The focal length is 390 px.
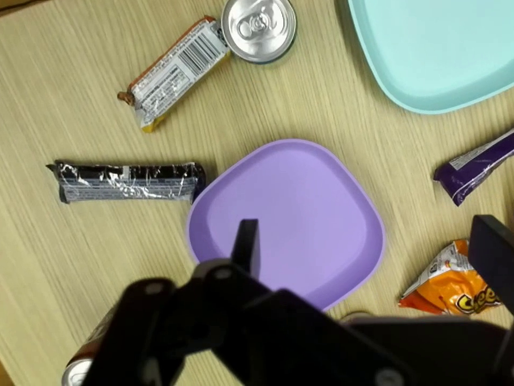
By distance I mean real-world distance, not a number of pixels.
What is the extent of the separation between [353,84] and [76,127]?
286 mm

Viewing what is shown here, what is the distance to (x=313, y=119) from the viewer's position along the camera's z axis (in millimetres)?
399

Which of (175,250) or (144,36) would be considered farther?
(175,250)

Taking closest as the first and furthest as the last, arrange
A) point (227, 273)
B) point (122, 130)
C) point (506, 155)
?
point (227, 273), point (506, 155), point (122, 130)

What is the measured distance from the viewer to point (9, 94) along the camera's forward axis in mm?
414

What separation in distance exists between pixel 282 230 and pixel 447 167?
187mm

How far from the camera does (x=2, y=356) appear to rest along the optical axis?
49.4 centimetres

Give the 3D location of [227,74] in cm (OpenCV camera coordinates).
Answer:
(-2.9, -11.9, 39.4)

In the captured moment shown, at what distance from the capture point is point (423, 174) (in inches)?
15.94

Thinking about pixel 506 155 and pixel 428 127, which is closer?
pixel 506 155

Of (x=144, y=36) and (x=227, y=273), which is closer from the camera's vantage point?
(x=227, y=273)

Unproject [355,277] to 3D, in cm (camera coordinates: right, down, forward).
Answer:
(10.8, 9.3, 41.9)

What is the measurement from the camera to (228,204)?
1.398ft

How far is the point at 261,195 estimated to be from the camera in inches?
16.57

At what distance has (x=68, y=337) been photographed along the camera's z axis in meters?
0.48

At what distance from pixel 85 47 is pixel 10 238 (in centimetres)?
22.3

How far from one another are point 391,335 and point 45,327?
0.50 meters

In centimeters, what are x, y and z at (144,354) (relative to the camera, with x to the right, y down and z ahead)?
(-2.3, 3.4, 8.5)

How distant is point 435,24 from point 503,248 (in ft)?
1.03

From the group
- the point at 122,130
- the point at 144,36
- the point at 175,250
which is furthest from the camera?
the point at 175,250

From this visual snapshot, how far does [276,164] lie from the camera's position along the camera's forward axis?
40.9 centimetres

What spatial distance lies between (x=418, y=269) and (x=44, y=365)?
45.6 centimetres

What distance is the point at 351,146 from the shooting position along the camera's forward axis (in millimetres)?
403
